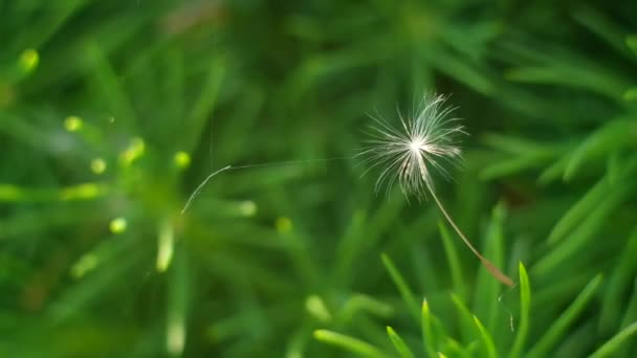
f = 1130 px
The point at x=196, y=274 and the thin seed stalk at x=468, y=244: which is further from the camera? the point at x=196, y=274
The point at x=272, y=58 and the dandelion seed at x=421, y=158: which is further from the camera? the point at x=272, y=58
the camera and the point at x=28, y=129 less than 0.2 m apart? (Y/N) Y
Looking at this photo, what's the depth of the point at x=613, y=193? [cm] 8.2 cm
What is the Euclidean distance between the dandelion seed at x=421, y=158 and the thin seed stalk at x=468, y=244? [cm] 0.9 cm
